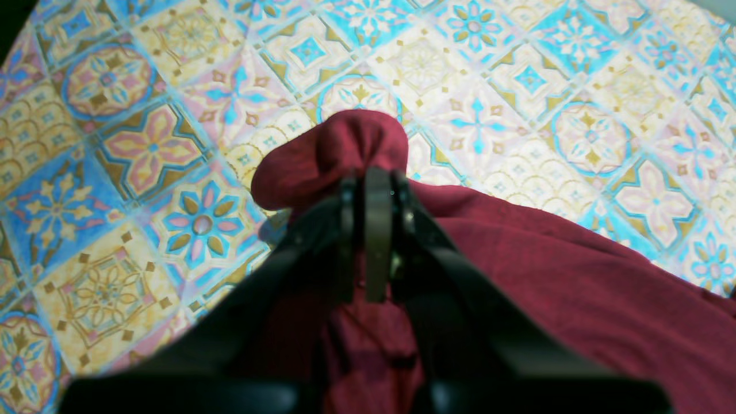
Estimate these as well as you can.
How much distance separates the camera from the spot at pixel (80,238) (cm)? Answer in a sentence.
The camera is separated from the spot at pixel (80,238) by 25.6 centimeters.
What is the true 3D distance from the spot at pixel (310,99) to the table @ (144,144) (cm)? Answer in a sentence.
The distance separating the spot at pixel (310,99) and the table @ (144,144) is roughly 15.8 centimeters.
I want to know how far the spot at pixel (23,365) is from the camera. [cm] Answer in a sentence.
Relative to the camera, the spot at pixel (23,365) sits at a depth of 22.6 centimeters.
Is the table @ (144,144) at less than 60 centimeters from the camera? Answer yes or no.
Yes
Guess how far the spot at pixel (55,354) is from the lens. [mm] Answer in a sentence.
The spot at pixel (55,354) sits 231 millimeters from the camera.
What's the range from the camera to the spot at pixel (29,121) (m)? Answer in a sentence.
The camera sees the spot at pixel (29,121) at a depth of 0.281 meters.
